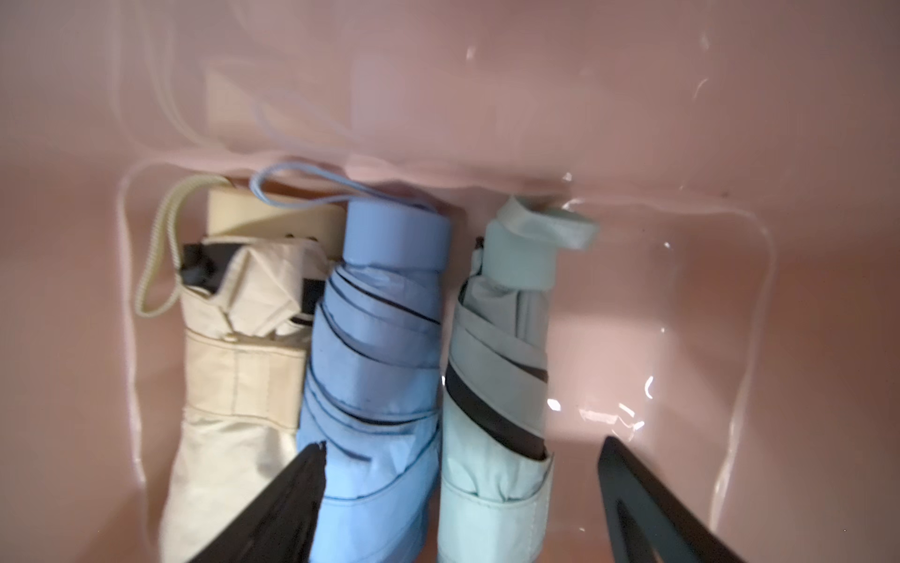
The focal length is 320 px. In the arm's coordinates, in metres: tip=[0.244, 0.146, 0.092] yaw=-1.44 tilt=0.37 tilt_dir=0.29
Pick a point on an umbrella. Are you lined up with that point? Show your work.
Umbrella: pixel (498, 460)
Going straight down, the gripper lands at: (464, 418)
Offset right in the image ≈ 0.013 m
Offset up in the image ≈ -0.013 m
Image right, in the arm's axes = (cos(yaw), sin(yaw)) = (cos(-1.44), sin(-1.44)) = (0.130, -0.991)
Image up, in the arm's axes = (-sin(yaw), cos(yaw)) = (0.991, 0.130)
Move = offset right · image right + offset up · image up = 0.013 · (0.130, -0.991) + (-0.013) · (0.991, 0.130) = (-0.011, -0.015) m
New position = tip + move = (0.244, 0.146) + (-0.011, -0.015) = (0.233, 0.131) m
Distance to move = √((-0.011)² + (-0.015)²) = 0.019 m
Lined up (within 0.02 m)? 0.019 < 0.02, so yes
